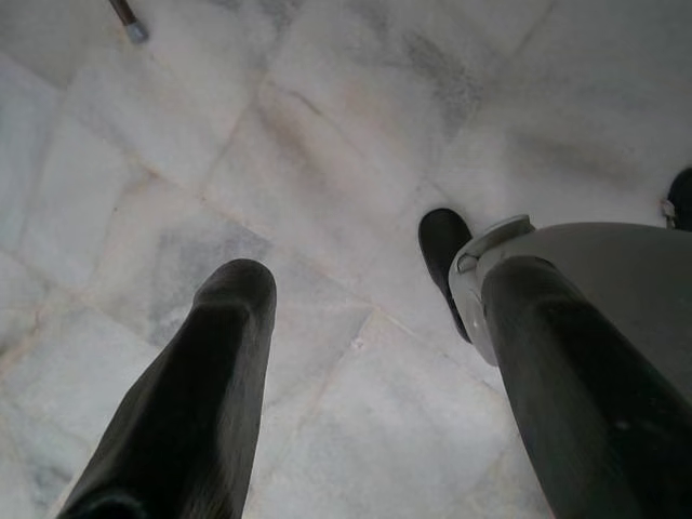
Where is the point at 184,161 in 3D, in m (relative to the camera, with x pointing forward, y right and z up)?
(0.629, -0.237, 0.139)

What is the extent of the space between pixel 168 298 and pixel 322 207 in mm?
274

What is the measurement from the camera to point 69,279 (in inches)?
26.79

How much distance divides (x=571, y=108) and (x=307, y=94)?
34.1cm

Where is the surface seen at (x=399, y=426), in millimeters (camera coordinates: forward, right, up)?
(625, 72, -240)

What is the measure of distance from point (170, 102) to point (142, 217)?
6.80 inches

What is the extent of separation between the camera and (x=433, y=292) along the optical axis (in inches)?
23.49

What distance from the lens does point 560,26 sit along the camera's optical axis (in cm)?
54.0

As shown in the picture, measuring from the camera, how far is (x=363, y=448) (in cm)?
63.6

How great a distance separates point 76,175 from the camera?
658 millimetres

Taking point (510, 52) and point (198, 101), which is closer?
point (510, 52)

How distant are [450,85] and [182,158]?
0.385 metres

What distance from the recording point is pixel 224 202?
627 mm

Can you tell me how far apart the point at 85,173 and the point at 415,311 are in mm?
530

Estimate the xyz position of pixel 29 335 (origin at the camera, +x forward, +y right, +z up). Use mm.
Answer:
(704, -516, -125)

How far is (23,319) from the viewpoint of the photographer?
2.306 feet

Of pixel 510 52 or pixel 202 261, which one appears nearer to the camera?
pixel 510 52

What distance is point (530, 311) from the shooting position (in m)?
0.080

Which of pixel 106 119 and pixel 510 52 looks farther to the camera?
pixel 106 119

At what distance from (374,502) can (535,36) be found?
2.211 ft

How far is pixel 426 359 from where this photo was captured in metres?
0.608
